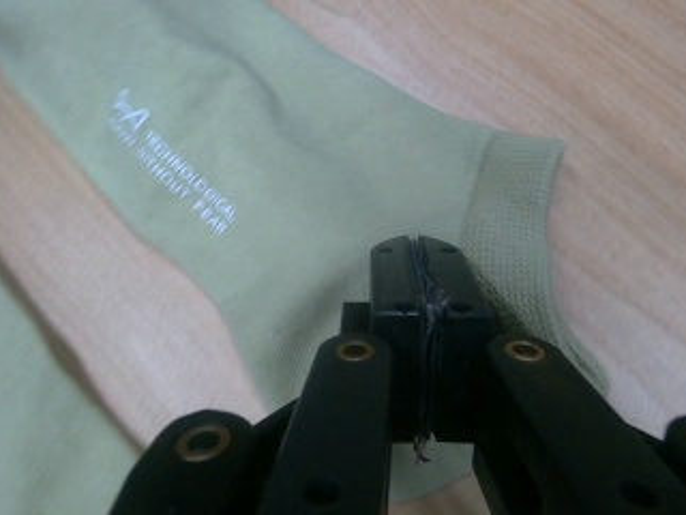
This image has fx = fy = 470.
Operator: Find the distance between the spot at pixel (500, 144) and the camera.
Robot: Around 121 mm
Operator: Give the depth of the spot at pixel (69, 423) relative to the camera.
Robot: Around 112 mm
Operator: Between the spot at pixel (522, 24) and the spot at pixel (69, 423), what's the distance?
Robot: Around 158 mm
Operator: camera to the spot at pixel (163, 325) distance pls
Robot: Around 116 mm
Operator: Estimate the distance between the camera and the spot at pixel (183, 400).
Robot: Around 111 mm
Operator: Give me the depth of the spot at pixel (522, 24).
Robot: Around 131 mm
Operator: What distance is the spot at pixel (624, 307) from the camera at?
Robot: Around 109 mm
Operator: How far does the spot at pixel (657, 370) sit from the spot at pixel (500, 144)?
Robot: Around 67 mm
